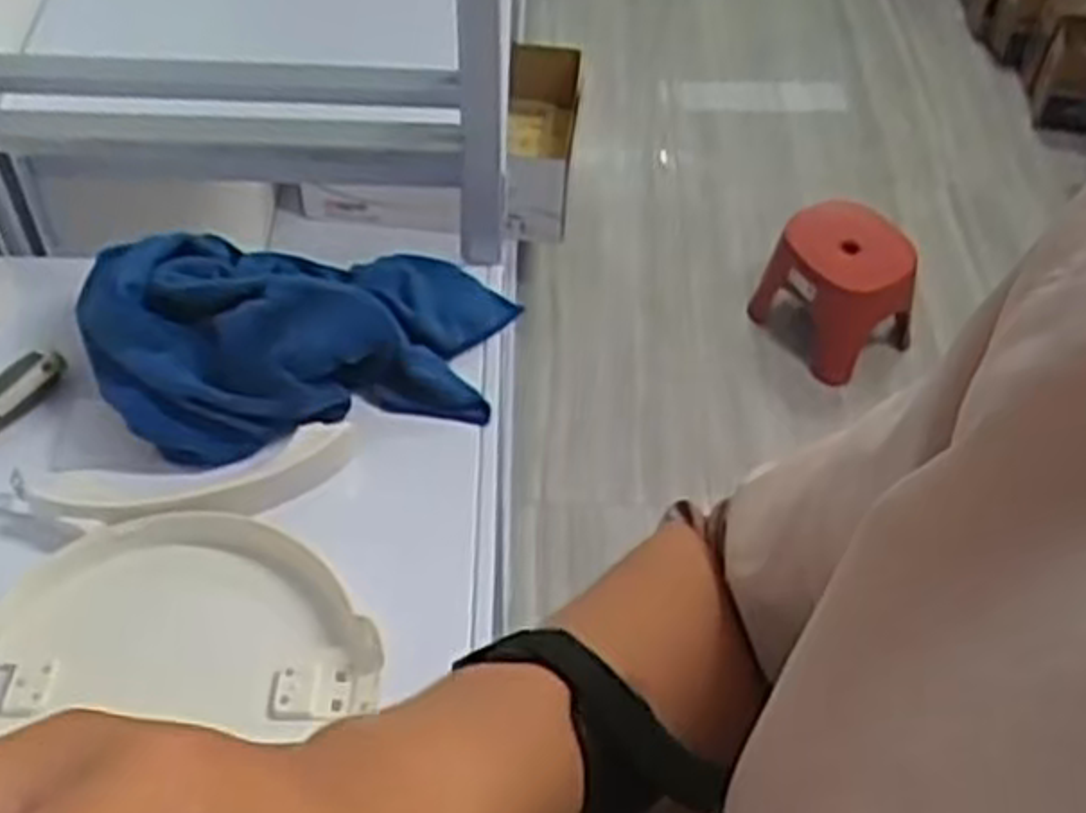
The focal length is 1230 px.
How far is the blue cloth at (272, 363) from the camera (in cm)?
80.4
